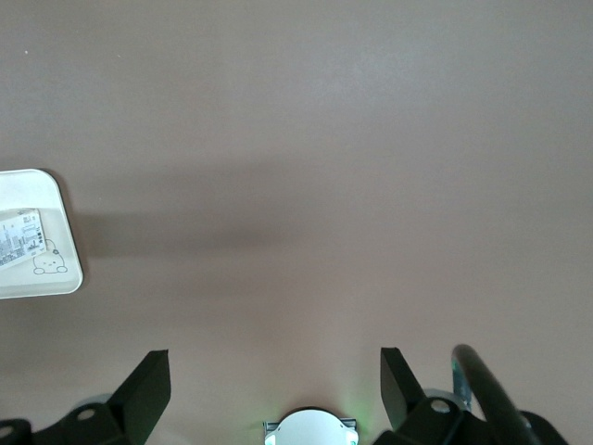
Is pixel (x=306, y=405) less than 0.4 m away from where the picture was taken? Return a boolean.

false

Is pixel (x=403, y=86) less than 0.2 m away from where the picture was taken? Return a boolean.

false

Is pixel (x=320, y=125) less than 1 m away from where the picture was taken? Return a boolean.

true

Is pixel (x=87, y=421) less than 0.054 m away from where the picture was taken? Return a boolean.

false

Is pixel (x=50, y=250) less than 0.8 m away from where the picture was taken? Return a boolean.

true

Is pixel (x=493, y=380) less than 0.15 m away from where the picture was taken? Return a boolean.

true

